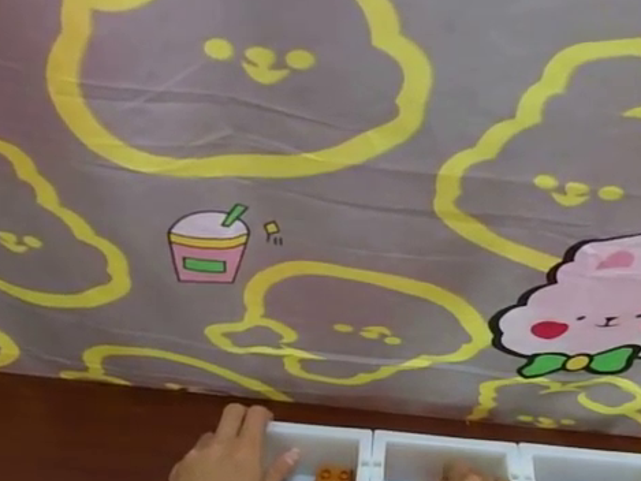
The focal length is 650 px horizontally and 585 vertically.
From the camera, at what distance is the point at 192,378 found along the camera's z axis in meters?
0.626

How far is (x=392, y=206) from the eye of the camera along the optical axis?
428 mm

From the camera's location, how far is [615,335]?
515 millimetres

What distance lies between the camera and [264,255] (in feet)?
1.558

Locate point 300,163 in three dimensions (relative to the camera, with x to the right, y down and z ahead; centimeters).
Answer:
(-1.2, -5.1, 41.0)

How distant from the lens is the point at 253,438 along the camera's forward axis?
494mm

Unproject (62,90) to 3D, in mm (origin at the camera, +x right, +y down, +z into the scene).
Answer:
(-138, -88, 376)

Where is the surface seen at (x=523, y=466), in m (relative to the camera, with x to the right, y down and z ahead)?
(0.164, 0.201, 0.498)

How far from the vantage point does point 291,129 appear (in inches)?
15.50

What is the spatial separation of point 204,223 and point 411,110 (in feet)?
0.544

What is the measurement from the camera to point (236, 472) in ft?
1.518

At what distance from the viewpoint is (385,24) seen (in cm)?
33.6

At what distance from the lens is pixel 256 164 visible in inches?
16.35
